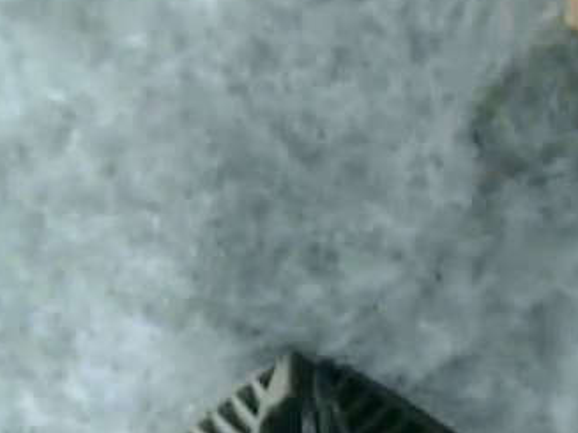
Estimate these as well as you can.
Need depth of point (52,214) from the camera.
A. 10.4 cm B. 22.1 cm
A
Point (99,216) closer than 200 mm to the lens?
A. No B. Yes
B
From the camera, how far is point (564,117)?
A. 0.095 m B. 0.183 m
A
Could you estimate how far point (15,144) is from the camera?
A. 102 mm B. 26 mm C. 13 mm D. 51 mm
A
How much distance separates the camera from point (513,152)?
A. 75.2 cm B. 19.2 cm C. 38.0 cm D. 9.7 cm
D
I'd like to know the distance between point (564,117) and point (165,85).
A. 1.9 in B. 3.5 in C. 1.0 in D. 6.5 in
A
